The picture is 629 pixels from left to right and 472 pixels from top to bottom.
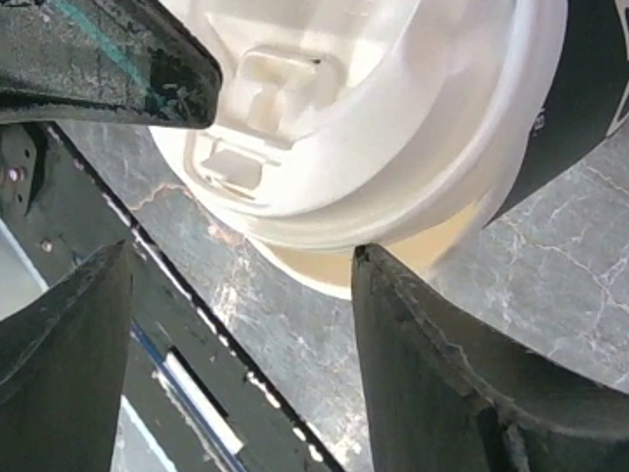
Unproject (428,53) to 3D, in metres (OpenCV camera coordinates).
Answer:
(0.019, -0.030, 0.124)

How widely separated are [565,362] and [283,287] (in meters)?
0.135

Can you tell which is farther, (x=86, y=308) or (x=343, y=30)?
(x=343, y=30)

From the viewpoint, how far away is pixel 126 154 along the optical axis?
0.423 metres

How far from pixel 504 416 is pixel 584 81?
0.392 feet

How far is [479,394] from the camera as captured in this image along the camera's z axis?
0.257 feet

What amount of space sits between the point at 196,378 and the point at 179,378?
0.050 ft

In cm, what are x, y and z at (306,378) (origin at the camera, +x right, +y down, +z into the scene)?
(-0.5, 6.7, 36.5)

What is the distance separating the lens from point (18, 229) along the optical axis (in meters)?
0.539

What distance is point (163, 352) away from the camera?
448mm

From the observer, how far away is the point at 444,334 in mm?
98

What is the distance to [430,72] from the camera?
0.411 ft

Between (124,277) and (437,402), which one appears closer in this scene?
(437,402)

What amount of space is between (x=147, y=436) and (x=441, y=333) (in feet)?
1.381

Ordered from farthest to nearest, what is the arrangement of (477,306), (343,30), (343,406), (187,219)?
(187,219), (343,406), (477,306), (343,30)

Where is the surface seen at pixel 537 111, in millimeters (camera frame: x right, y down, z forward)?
(38, -22, 134)

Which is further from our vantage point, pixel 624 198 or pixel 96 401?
pixel 624 198

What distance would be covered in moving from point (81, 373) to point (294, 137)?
0.058 metres

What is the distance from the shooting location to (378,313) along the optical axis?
121 mm

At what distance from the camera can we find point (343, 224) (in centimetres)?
13.7

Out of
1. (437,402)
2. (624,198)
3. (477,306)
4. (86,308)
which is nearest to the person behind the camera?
(437,402)

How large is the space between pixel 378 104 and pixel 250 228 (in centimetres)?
3.7

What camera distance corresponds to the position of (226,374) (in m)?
0.411
